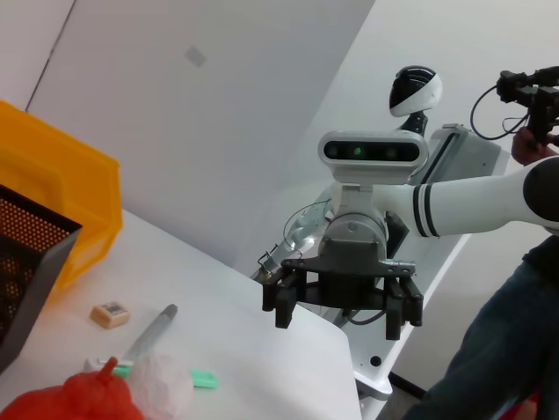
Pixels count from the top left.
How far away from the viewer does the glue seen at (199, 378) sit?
~0.47 m
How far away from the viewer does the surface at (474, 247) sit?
~2.96 m
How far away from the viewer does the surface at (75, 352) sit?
~0.43 m
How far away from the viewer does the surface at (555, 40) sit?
~2.58 m
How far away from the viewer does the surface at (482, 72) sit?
~2.60 m
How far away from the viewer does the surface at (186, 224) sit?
~0.87 m
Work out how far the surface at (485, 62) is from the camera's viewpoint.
~2.59 m
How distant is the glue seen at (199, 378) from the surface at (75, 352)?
~0.11 m
